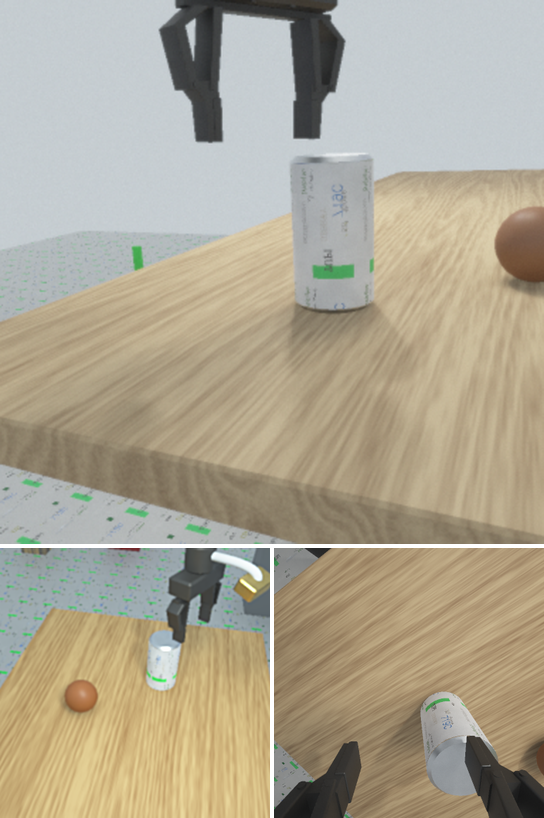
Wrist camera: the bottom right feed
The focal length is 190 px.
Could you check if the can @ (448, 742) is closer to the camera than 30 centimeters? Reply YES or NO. YES
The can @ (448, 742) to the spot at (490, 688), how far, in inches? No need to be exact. 6 inches
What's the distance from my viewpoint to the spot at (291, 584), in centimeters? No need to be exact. 24 centimeters
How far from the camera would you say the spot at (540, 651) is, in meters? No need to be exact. 0.26 meters
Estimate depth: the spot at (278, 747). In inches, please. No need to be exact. 49 inches
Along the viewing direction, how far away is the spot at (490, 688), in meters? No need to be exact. 0.28 meters
